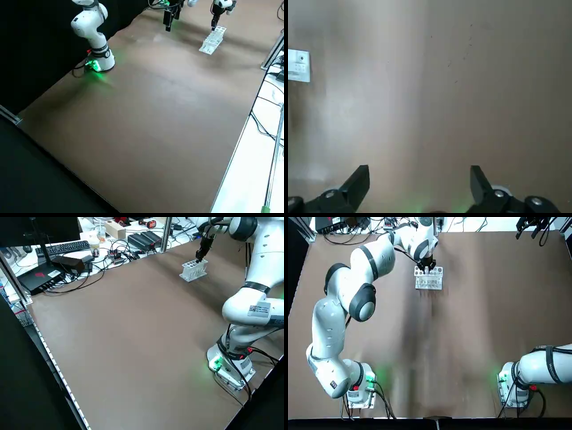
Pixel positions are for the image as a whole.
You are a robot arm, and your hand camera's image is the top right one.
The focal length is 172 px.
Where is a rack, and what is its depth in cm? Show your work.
Location: (298, 71)
Edges: (299, 50), (299, 81)
Span in pixels = 81 - 50 = 31 px
Actual span ≈ 9.6 cm
Depth = focal length * actual span / span in pixels = 172 * 9.6 / 31 = 53.3 cm
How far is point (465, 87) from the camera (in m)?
0.549
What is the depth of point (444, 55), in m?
0.532
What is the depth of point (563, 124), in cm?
55.6
